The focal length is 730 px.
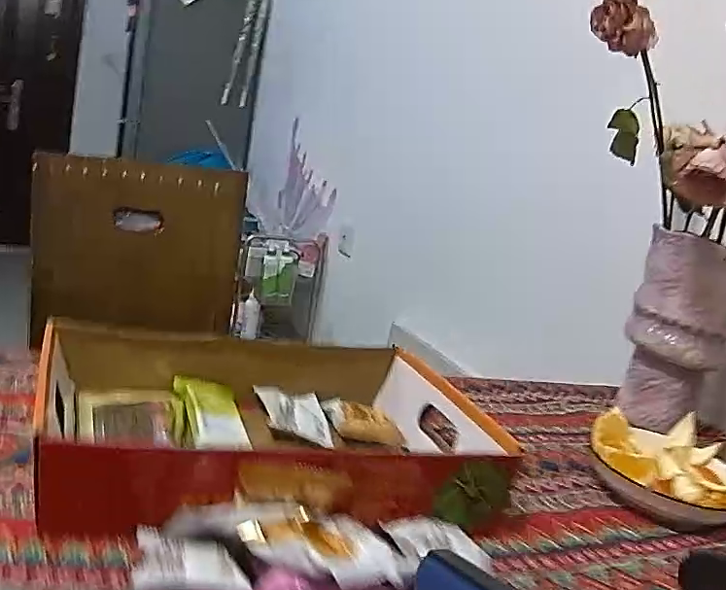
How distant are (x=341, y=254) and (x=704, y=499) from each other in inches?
63.87

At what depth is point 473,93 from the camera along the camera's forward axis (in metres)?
1.512

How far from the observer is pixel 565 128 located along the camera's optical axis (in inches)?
48.68

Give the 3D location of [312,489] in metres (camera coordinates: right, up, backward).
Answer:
(-0.026, -0.106, -0.389)

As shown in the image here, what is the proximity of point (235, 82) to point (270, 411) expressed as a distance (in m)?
2.641

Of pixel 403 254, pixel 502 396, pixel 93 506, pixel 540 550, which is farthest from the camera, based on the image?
pixel 403 254

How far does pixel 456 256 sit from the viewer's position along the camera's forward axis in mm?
1553

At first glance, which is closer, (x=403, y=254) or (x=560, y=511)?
(x=560, y=511)

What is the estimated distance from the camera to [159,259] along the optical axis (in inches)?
48.99

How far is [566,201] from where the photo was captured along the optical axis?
1.230 metres

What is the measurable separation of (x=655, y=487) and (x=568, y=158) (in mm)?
761

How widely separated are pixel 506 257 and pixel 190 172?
610 millimetres

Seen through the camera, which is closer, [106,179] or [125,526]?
[125,526]

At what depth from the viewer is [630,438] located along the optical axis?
66.1 cm

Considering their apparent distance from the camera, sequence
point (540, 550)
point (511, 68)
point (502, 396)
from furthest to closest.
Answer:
point (511, 68)
point (502, 396)
point (540, 550)

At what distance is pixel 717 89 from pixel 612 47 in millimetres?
305

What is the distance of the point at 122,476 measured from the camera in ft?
1.257

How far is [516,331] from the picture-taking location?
133.8 centimetres

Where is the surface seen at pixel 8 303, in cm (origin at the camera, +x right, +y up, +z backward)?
(-168.3, -1.7, -318.7)

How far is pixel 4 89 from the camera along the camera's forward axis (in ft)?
13.348

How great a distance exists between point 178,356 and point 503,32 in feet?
3.597

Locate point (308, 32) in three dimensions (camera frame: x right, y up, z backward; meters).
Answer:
(-0.160, 0.940, -2.491)

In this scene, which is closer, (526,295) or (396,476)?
(396,476)
